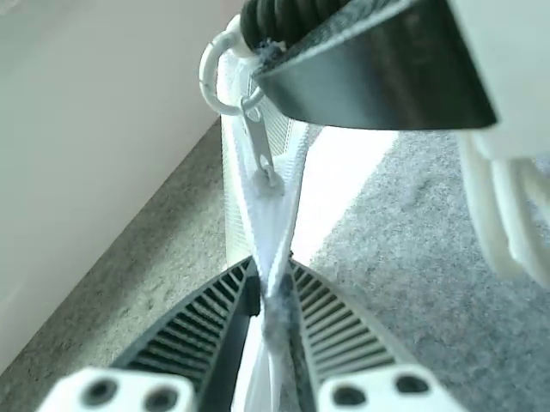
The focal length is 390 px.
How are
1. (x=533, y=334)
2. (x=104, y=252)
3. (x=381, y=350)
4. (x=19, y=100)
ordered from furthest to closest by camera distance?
(x=104, y=252) → (x=19, y=100) → (x=533, y=334) → (x=381, y=350)

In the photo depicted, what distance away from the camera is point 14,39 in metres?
0.363

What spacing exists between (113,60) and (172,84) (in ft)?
0.252

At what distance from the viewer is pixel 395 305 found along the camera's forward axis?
25.1 centimetres

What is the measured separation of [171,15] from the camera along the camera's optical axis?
0.470 m

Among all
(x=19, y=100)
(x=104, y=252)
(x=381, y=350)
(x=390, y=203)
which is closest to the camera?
(x=381, y=350)

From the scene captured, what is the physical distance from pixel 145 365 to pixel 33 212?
398 millimetres

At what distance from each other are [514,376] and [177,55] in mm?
468

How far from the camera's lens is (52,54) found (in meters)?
0.390

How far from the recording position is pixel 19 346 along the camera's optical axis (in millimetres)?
427

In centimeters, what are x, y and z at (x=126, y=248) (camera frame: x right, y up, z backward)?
(-16.0, -4.5, -41.9)

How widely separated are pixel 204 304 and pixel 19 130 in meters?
0.376

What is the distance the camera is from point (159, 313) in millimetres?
339

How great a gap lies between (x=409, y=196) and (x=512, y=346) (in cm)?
12.3

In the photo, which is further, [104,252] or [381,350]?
[104,252]

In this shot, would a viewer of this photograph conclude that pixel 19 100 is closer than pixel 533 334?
No

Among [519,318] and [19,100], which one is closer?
[519,318]

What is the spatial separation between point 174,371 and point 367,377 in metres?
0.040

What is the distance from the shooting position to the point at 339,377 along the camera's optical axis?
0.253 feet

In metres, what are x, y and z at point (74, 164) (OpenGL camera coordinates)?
(-0.221, 0.047, -0.428)

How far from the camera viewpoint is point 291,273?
120 millimetres

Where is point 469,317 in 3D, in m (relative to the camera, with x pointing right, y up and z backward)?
(0.113, -0.064, -0.228)

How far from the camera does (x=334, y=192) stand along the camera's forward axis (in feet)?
1.093
